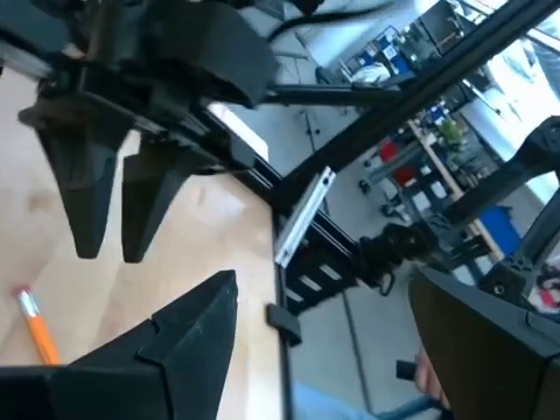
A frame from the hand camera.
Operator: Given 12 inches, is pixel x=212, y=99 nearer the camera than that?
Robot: yes
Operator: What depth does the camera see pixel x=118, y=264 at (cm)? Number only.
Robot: 29.4
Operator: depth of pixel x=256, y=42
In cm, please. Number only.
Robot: 20.2
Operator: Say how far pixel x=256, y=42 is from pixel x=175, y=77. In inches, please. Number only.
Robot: 1.9
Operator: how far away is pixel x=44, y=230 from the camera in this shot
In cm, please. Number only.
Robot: 26.2
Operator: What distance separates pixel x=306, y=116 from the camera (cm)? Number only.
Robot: 415.9
